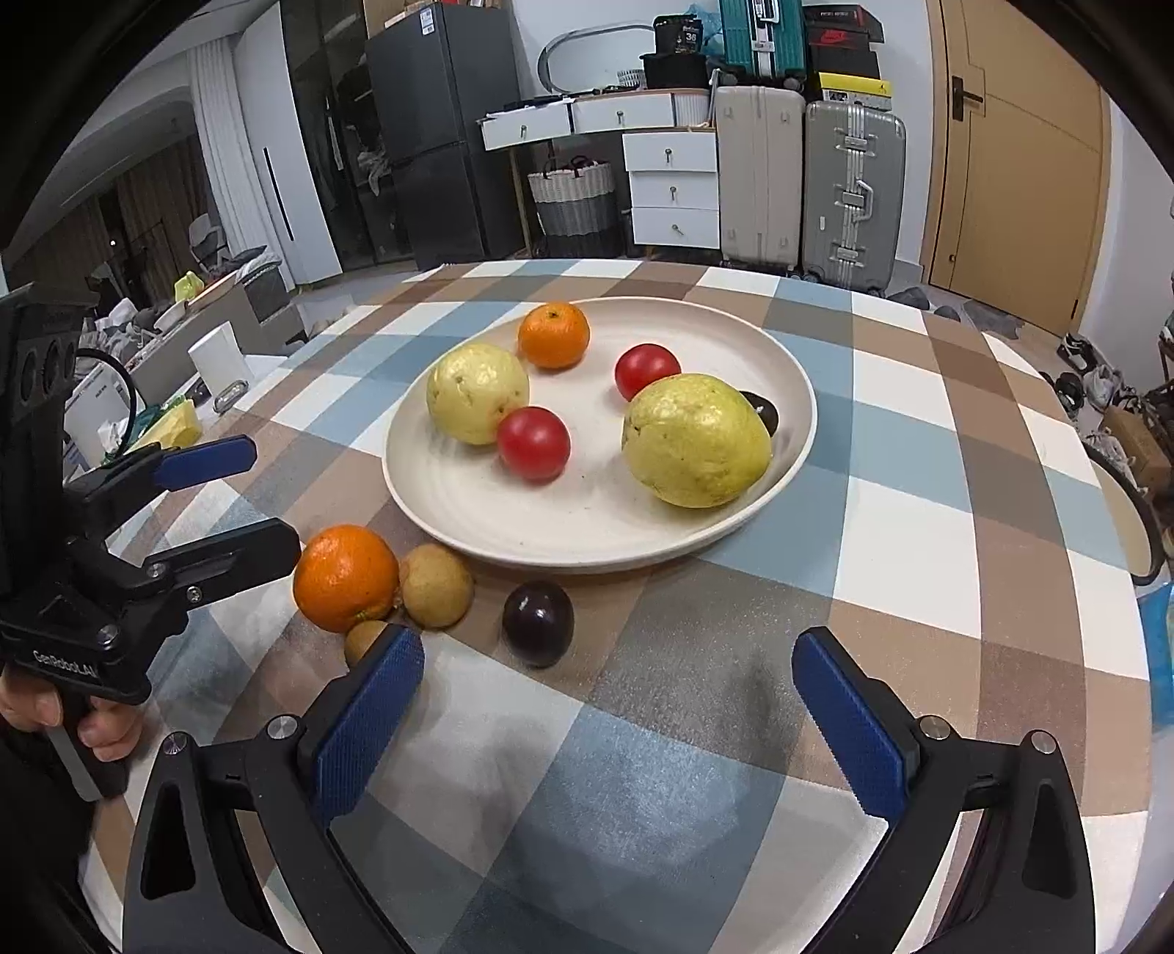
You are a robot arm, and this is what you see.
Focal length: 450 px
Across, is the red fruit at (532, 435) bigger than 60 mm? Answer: nope
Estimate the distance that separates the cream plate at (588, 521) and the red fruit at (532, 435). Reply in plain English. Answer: Measured in 3D, the distance from the cream plate at (588, 521) to the red fruit at (532, 435) is 4.0 cm.
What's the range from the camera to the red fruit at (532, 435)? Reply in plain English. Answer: From the lens, the red fruit at (532, 435) is about 17.4 cm away.
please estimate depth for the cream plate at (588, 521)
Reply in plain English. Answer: Seen from the camera, the cream plate at (588, 521) lies at a depth of 17.4 cm.
